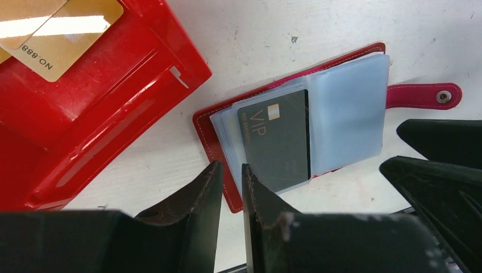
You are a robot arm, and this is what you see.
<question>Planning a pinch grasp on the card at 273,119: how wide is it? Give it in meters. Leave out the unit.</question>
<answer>0.053</answer>
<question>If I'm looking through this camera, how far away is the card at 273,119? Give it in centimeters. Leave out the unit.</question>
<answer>17.9</answer>
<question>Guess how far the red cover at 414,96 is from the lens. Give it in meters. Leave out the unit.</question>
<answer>0.206</answer>
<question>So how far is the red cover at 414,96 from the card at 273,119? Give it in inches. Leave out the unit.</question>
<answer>5.0</answer>
